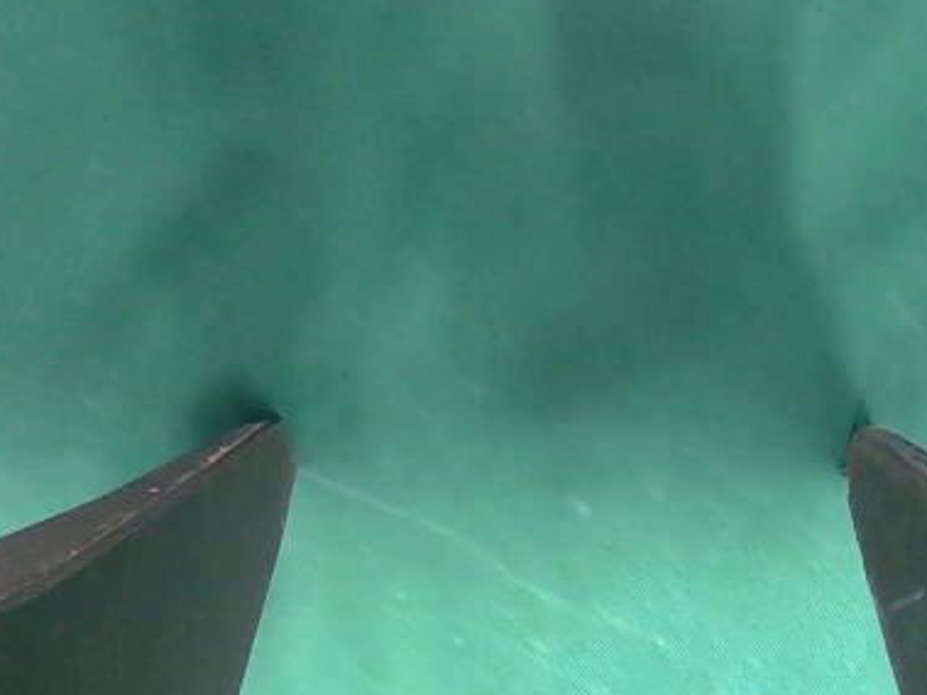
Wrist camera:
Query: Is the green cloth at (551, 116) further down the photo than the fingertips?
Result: No.
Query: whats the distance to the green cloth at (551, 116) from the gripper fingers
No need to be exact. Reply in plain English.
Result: The separation between the fingertips and the green cloth at (551, 116) measures 5 cm.
